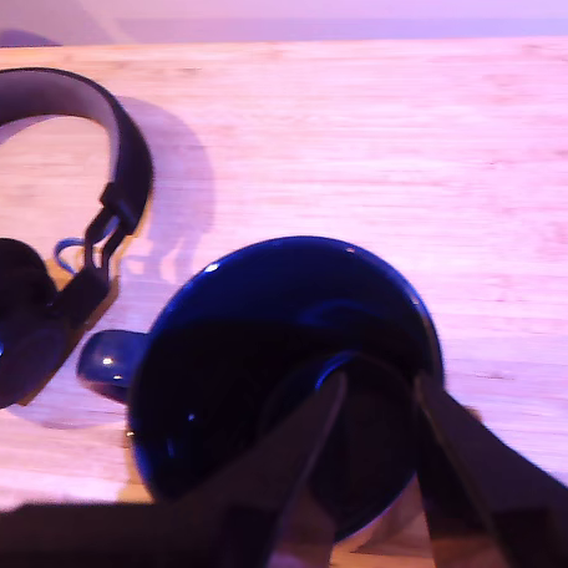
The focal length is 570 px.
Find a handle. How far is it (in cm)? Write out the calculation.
Position in the image: (111, 355)
Opposite edges: (97, 387), (123, 330)
Size in the image = √((123 - 97)² + (387 - 330)²) = 63 px
Physical size ≈ 1.8 cm
Depth = focal length · physical size / size in the image = 570 · 1.8 / 63 = 16.3 cm
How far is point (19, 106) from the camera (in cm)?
31.9
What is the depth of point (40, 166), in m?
0.309
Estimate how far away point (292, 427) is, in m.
0.101
